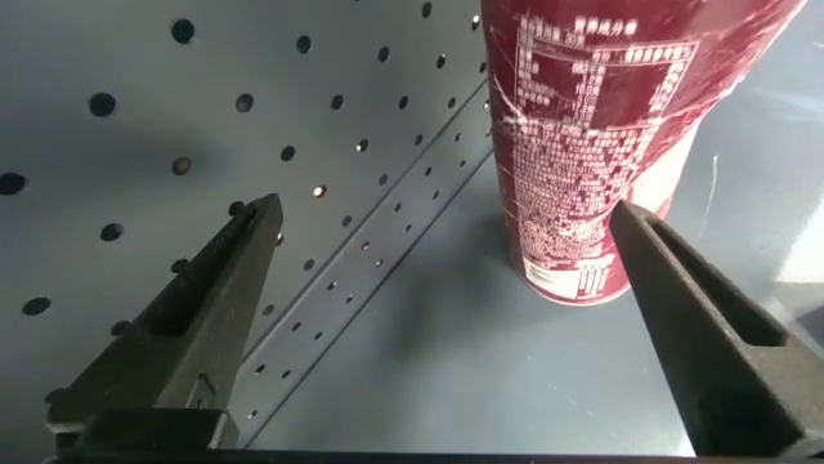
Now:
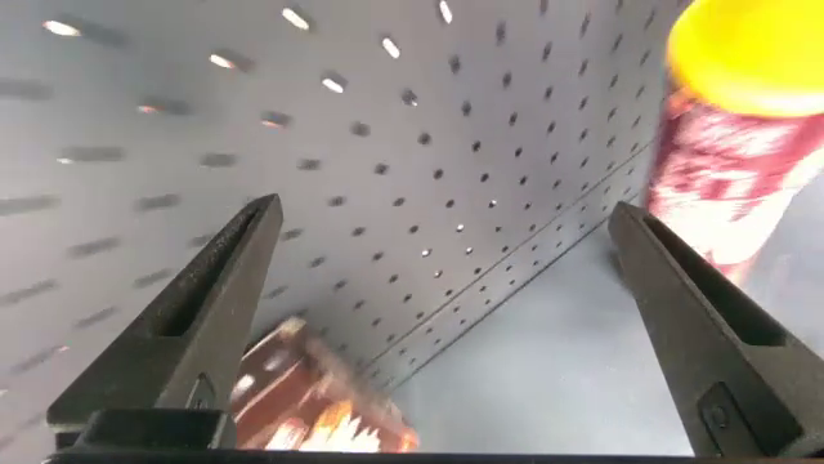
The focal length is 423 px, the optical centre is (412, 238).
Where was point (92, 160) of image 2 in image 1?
out of view
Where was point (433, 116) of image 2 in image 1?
out of view
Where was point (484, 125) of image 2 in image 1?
out of view
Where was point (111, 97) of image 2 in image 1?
out of view
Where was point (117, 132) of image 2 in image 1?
out of view
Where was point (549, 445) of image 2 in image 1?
out of view
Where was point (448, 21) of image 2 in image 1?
out of view
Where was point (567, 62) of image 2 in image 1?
out of view
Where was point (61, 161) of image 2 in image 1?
out of view
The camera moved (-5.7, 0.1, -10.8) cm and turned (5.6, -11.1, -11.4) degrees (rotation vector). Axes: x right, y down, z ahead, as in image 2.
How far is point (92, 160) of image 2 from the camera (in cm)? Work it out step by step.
Same point in image 1: out of view, so can't triangulate
Estimated depth ~ 12.2 cm
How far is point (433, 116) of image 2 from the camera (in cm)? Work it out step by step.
Same point in image 1: out of view, so can't triangulate
Estimated depth ~ 18.6 cm
